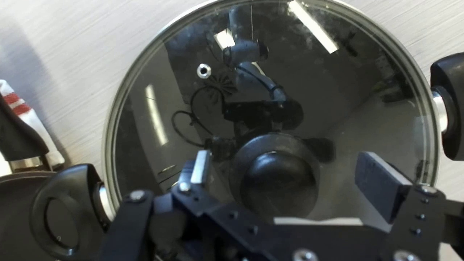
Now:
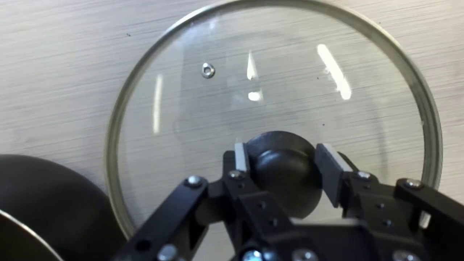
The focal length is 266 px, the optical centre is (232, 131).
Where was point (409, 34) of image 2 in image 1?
out of view
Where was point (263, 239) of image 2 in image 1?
on the gripper
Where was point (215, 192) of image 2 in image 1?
on the gripper
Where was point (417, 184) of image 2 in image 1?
on the gripper
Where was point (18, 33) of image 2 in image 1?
out of view
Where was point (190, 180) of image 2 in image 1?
on the gripper
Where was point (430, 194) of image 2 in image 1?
on the gripper
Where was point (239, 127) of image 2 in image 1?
out of view
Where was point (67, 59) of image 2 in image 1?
out of view
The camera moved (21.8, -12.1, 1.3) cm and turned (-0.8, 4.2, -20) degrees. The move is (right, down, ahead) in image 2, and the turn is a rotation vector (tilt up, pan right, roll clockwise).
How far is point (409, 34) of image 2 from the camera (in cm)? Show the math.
Same point in image 1: out of view, so can't triangulate
Depth by eye ≈ 27.0 cm
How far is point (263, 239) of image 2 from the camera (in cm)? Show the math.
Same point in image 1: it moves with the camera, so can't triangulate
Depth by eye ≈ 8.2 cm
